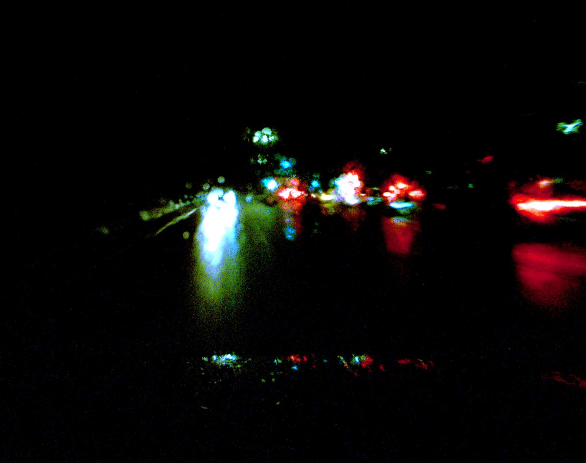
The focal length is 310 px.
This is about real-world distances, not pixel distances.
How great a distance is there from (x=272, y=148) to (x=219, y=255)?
2211cm

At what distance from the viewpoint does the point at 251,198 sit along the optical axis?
2912 centimetres

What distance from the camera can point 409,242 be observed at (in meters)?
10.0

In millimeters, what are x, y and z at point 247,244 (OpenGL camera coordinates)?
(-1421, -406, -9699)

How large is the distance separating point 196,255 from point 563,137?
124ft

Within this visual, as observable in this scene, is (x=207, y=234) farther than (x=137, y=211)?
No

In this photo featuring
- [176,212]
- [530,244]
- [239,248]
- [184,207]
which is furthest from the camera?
[184,207]

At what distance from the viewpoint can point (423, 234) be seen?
37.9ft

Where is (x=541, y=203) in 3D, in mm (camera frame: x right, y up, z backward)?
(6440, 789, -9496)

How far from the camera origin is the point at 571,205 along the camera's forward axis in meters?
9.22

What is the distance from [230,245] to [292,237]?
2502mm

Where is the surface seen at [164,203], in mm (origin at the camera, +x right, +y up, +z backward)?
(-7626, 1564, -17791)

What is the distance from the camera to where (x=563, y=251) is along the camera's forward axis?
8875 millimetres

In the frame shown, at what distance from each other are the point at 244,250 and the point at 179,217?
10287 mm

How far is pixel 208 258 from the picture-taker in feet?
25.1

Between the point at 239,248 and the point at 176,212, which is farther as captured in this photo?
the point at 176,212

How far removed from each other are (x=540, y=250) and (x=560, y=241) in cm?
88

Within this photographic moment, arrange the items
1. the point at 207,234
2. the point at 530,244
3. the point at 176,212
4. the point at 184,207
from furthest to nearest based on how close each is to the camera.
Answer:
the point at 184,207, the point at 176,212, the point at 207,234, the point at 530,244

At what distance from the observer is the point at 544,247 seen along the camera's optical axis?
9.31 metres

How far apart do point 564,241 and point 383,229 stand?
4.78 m

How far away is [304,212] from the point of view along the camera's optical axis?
21.6 meters

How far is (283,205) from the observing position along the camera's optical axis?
96.9 feet

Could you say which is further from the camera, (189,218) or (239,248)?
(189,218)
